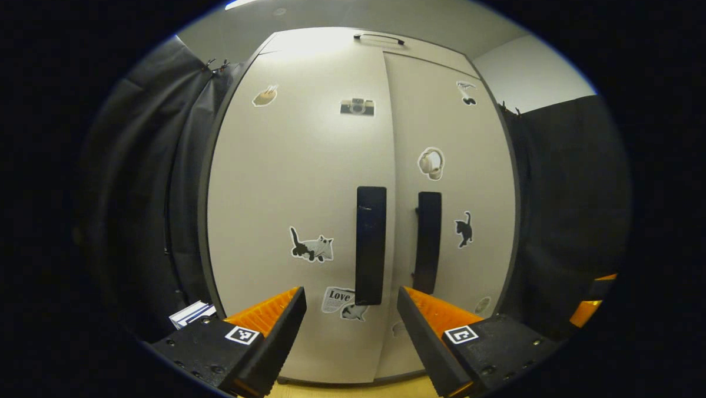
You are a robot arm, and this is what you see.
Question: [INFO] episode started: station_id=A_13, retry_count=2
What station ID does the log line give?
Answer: The log line gives the station ID as A_13.

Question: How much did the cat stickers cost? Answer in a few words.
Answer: Can't tell from the photo.

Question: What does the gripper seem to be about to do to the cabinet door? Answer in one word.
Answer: Opening

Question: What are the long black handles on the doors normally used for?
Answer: They are normally used for pulling the doors open or pushing them shut.

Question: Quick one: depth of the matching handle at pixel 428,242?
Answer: From where the picture was taken, the matching handle at pixel 428,242 is about 173 millimetres away.

